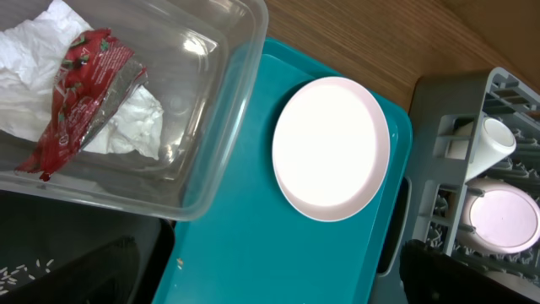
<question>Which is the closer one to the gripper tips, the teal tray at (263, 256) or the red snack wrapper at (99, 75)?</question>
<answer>The red snack wrapper.</answer>
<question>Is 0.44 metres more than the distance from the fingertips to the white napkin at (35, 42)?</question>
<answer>Yes.</answer>
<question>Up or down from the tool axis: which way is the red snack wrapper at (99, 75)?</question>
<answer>Up.</answer>
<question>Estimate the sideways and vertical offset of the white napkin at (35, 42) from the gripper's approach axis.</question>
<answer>Left by 0.188 metres / up by 0.056 metres.</answer>
